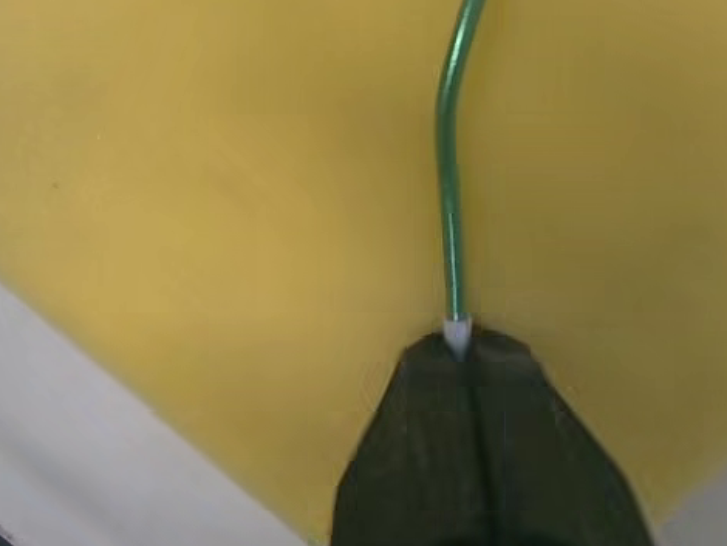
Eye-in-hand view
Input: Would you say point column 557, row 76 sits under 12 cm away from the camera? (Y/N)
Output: Y
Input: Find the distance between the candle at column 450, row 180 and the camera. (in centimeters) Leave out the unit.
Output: 8.8
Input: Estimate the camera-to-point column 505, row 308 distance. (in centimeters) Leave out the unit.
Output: 9.2
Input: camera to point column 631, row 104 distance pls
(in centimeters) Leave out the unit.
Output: 8.4
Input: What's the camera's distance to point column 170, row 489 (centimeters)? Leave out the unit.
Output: 12.0
